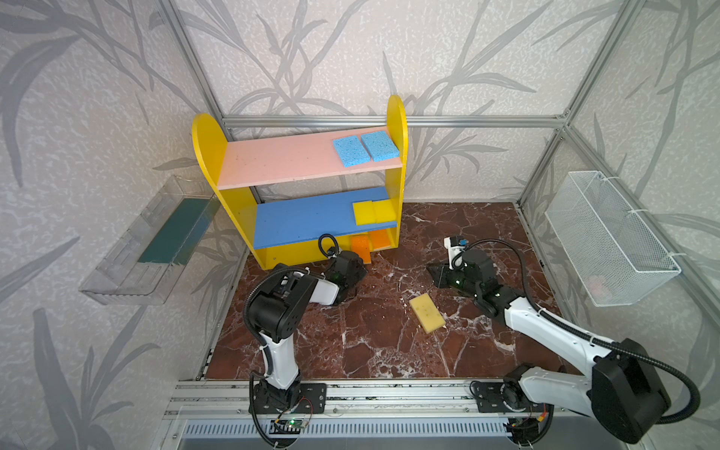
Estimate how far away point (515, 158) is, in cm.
112.0
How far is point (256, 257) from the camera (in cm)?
94.7
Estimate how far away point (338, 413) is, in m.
0.737
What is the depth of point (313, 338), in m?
0.861
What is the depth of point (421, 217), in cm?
118.7
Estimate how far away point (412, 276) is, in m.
1.002
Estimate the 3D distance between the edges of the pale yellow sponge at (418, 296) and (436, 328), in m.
0.116
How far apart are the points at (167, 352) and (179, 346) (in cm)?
4.1
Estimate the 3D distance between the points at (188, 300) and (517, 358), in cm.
100.6
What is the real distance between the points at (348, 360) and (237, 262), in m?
0.593
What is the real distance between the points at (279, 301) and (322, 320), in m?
0.408
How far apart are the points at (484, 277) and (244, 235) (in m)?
0.701
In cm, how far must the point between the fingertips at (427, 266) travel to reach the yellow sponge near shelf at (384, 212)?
24.8
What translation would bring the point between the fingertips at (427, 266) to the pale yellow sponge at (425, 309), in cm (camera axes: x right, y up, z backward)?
0.2, -15.0, -5.4
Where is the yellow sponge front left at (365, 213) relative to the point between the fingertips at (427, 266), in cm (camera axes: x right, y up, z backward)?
-19.8, 16.7, -12.4
